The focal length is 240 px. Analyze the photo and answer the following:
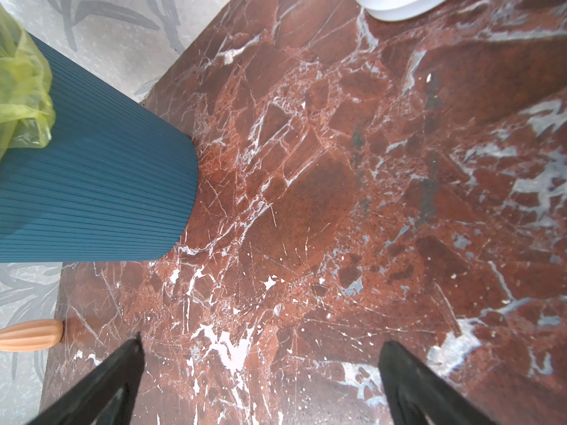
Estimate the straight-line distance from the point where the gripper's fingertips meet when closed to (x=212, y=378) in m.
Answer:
0.191

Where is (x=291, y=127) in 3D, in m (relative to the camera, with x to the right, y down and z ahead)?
(0.006, -0.080, 0.246)

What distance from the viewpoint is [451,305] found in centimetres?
15.2

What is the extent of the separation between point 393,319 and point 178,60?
0.491 metres

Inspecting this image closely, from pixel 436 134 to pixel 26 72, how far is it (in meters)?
0.297

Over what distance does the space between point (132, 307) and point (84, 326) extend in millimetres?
202

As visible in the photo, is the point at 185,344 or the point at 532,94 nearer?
the point at 532,94

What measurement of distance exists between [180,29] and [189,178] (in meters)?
0.285

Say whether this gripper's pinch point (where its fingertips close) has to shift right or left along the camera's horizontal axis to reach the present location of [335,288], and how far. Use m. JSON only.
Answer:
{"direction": "right", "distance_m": 0.051}

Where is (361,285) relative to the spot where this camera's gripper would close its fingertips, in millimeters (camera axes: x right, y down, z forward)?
(67, -1, 87)

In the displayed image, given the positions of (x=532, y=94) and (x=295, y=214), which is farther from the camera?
(x=295, y=214)

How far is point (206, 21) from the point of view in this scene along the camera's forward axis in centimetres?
39.1

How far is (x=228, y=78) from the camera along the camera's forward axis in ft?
1.057

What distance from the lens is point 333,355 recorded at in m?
0.181

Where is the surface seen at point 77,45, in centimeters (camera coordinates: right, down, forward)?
(-37.7, -28.6, 40.1)

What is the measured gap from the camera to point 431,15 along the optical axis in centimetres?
19.2

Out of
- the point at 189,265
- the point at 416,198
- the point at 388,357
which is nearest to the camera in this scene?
the point at 388,357

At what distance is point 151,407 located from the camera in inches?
11.02

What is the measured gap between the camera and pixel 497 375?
13.6 centimetres

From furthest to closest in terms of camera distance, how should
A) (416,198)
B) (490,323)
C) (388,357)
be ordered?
(416,198)
(490,323)
(388,357)

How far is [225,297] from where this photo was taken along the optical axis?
249 millimetres

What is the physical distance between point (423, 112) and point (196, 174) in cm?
25.7

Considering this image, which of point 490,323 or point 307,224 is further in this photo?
point 307,224

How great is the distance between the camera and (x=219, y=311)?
0.250m

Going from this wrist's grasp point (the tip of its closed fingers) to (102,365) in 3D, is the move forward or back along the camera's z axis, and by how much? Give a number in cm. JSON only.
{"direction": "back", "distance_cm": 2.3}

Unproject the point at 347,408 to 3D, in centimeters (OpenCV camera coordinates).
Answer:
(4.3, 12.6, 16.9)
